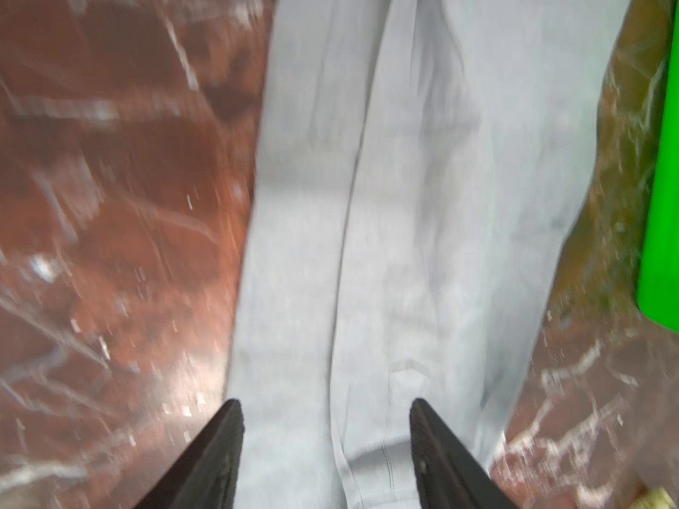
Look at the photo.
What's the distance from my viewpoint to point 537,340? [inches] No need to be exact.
11 inches from the camera.
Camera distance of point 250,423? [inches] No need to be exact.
7 inches or so.
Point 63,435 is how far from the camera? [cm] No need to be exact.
The depth is 16 centimetres.
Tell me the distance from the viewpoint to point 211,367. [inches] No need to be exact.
The depth is 7 inches.
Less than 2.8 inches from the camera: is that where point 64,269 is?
Nope.
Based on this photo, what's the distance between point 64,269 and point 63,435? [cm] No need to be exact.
Somewhere around 9 centimetres.
